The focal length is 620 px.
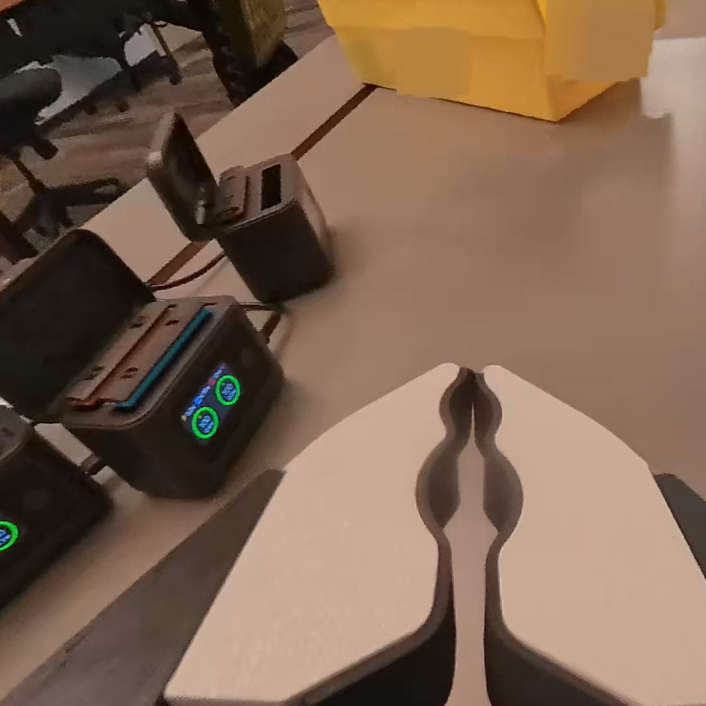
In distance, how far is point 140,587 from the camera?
0.258 ft

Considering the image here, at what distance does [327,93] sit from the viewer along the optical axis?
2.064ft

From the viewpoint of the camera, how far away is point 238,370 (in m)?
0.278

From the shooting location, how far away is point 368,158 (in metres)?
0.476

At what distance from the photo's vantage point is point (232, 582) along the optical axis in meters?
0.078

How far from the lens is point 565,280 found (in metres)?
0.283

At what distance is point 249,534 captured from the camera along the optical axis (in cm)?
8.5
